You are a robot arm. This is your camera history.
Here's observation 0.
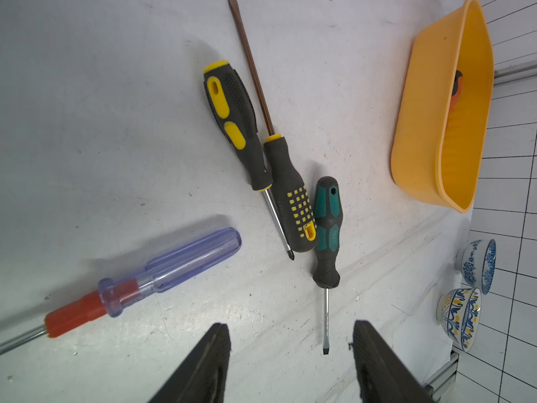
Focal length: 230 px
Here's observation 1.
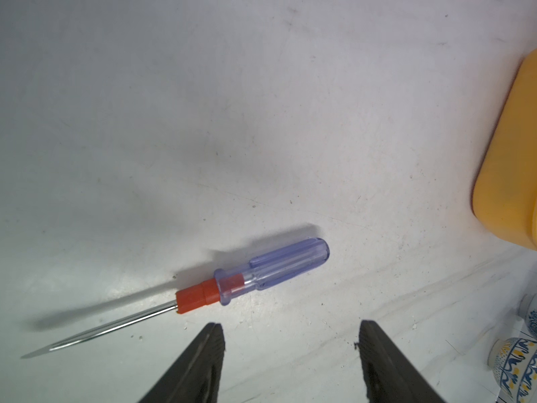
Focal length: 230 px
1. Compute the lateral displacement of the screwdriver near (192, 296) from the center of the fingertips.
Left by 5.1 centimeters
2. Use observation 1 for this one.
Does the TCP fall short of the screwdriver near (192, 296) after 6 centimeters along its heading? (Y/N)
N
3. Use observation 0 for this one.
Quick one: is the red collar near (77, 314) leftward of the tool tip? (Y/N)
Y
